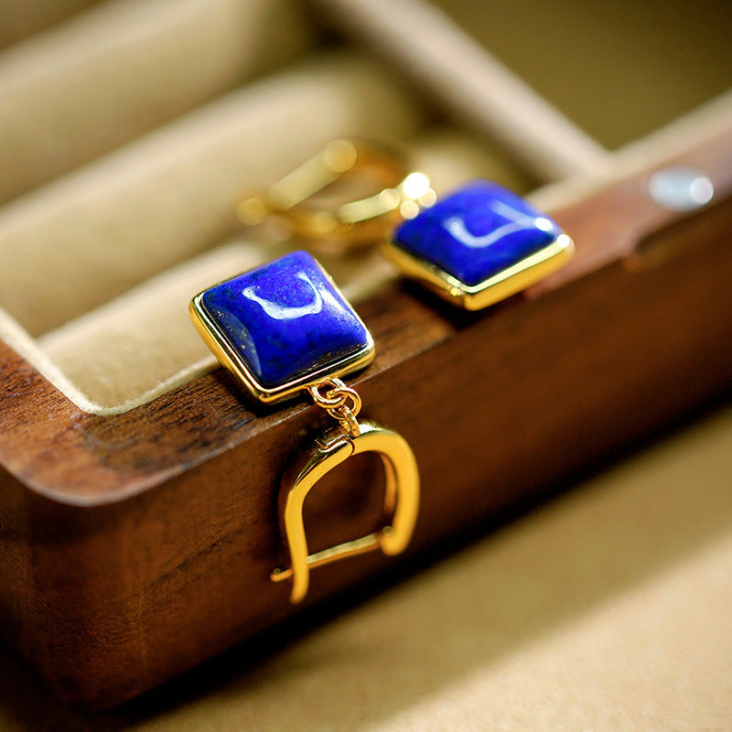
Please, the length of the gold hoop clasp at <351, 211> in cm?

1.5 cm

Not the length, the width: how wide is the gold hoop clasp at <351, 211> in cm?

0.8 cm

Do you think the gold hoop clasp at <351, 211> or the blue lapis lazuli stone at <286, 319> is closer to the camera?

The blue lapis lazuli stone

